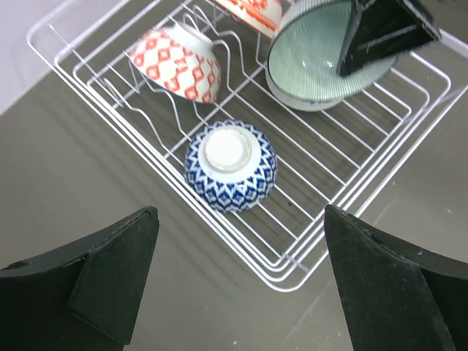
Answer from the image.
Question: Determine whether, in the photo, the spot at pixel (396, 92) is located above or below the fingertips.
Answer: above

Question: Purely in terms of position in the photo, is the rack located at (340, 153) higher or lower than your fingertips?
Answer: higher

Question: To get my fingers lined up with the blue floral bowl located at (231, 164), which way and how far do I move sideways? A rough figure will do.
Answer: left by 1 centimeter

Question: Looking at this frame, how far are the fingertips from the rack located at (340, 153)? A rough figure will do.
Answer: 27 centimeters

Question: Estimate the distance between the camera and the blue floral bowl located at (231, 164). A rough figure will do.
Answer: 31 centimeters

